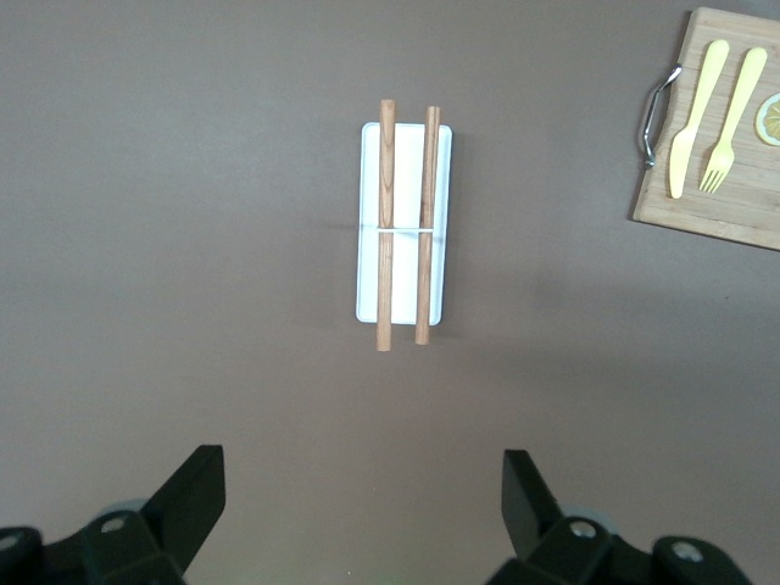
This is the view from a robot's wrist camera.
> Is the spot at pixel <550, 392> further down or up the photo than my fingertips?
up
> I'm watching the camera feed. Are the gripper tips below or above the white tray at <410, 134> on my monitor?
below
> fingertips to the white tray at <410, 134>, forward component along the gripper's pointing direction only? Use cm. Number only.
38.8
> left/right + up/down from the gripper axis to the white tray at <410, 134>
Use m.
right: 0.028 / up: 0.213
